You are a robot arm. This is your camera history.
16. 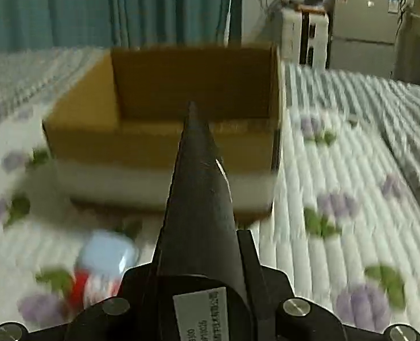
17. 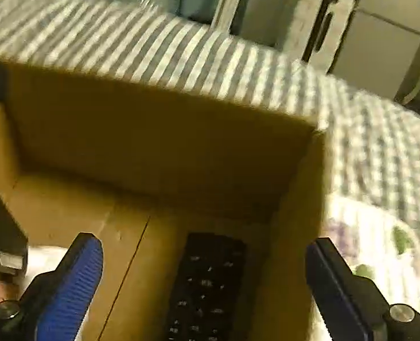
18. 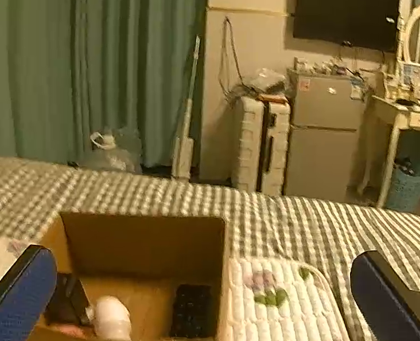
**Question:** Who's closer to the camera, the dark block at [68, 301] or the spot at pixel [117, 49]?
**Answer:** dark block at [68, 301]

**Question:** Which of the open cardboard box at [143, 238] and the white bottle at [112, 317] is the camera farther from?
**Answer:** open cardboard box

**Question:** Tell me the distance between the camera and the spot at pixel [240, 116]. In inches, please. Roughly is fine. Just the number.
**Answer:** 79

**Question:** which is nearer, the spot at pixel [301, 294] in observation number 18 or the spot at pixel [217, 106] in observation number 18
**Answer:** spot at pixel [301, 294] in observation number 18

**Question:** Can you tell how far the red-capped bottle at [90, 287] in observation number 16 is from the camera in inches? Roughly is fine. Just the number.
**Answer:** 10

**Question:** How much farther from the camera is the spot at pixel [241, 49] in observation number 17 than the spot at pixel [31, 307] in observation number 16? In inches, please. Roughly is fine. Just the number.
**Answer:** 6

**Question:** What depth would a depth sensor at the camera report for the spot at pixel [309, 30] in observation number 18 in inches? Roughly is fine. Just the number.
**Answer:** 81

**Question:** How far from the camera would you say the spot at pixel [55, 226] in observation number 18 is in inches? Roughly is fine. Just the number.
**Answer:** 16

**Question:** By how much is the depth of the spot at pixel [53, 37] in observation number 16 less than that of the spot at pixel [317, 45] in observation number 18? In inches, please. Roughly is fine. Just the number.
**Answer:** 20

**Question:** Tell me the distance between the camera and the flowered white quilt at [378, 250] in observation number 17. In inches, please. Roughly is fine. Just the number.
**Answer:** 10

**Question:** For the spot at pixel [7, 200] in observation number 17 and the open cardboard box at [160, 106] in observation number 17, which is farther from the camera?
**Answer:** spot at pixel [7, 200] in observation number 17

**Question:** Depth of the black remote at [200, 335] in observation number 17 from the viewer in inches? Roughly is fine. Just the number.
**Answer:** 8

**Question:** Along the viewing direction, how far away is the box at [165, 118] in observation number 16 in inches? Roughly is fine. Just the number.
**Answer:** 19

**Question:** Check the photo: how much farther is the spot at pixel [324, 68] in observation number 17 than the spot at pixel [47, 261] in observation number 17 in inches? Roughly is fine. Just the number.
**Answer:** 59

